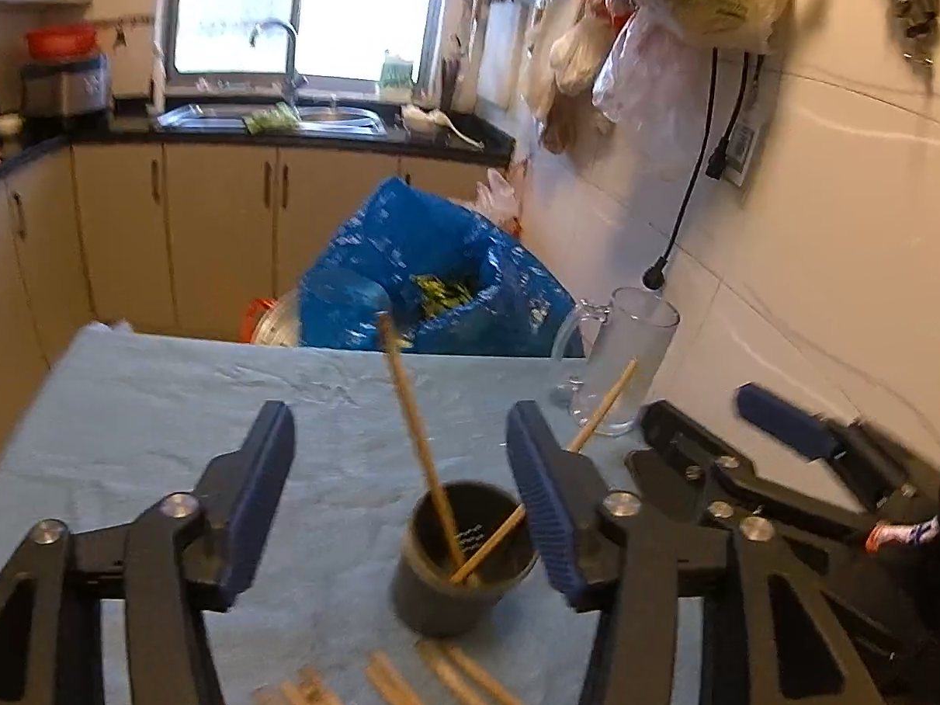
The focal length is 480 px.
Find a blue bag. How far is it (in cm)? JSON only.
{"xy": [402, 234], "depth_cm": 80.9}
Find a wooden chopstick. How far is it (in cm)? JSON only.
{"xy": [480, 557], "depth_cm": 26.3}
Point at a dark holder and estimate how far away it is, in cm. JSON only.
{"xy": [441, 609], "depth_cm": 24.6}
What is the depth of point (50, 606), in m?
0.049
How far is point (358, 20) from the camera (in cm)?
174.6
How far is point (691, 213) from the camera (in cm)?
61.8
